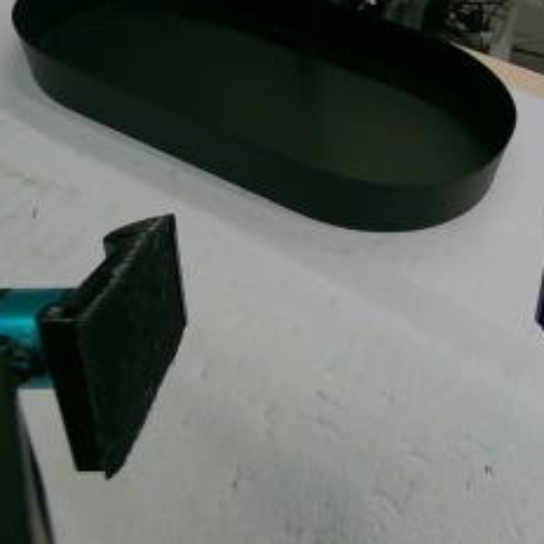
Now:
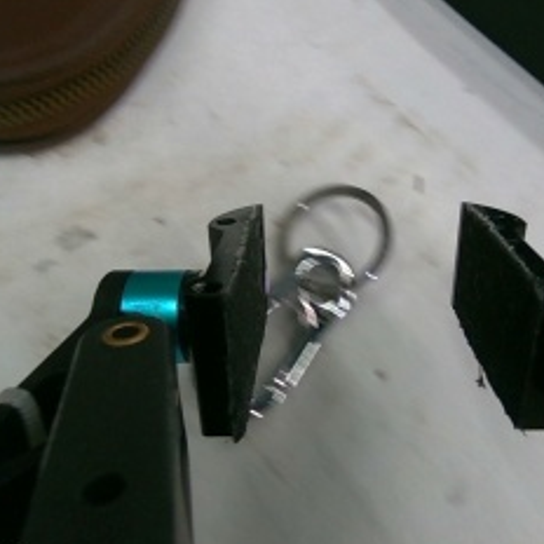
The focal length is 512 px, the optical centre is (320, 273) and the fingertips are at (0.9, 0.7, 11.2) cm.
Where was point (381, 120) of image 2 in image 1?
[10, 184]
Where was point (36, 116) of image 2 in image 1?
out of view
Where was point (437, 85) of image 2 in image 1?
[55, 155]
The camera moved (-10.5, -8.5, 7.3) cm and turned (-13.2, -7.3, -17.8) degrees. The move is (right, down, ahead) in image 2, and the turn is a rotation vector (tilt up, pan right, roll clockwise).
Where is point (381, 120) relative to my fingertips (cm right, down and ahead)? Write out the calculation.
In image 1: (10, 184)
Lens distortion: small
Corrected for the turn = (10, 184) rotated by (13.2, 7.3, 17.8) degrees = (130, -19)
Shift in x = 130 - 381 = -251 px
Pixels from centre = 130 - 320 = -190 px
Depth = (focal length * move right - pixels from centre * move ahead) / shift = (512 * (-10.5) - (-190) * 7.3) / (-251) = (-5376 - (-1387)) / (-251) = -3989 / (-251) = 15.9 cm
Right of the camera = (x - centre x) * depth / focal length = (381 - 320) * 15.9 / 512 = 1.9 cm
Down from the camera = (y - centre y) * depth / focal length = (120 - 273) * 15.9 / 512 = -4.8 cm
Offset = (right, down, depth) - fingertips = (1.9, -4.8, 15.9) - (0.9, 0.7, 11.2) = (1.0, -5.5, 4.7) cm
If I closed now, would that point be between the fingertips? no
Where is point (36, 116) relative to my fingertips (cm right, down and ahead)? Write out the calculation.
In image 1: out of view, so can't triangulate
Depth by eye ~ 12.4 cm
Right of the camera ~ -7.0 cm
Down from the camera ~ -3.9 cm
Offset = (right, down, depth) - fingertips = (-7.0, -3.9, 12.4) - (0.9, 0.7, 11.2) = (-7.9, -4.6, 1.2) cm
If I closed now, would that point be between the fingertips? no
